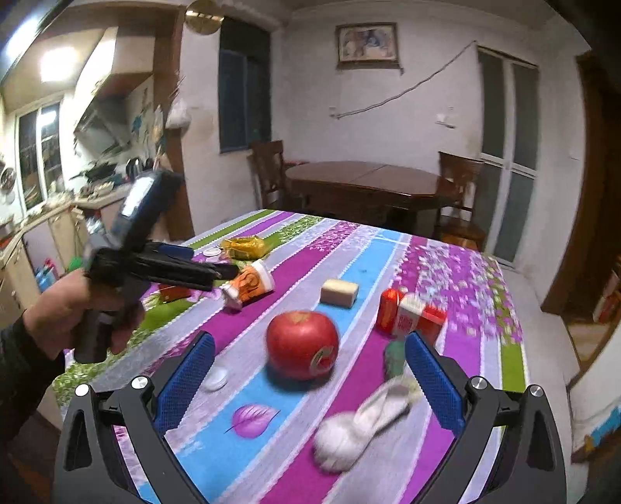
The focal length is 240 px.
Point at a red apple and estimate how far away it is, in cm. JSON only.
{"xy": [302, 343], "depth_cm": 20.4}
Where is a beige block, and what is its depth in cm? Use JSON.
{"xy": [339, 293], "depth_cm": 32.6}
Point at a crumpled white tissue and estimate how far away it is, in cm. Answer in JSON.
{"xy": [357, 423], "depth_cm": 15.4}
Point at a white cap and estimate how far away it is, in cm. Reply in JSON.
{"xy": [217, 378], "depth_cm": 22.4}
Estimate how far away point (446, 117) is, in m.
1.470
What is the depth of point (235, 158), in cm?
167.7
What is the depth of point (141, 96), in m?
1.133
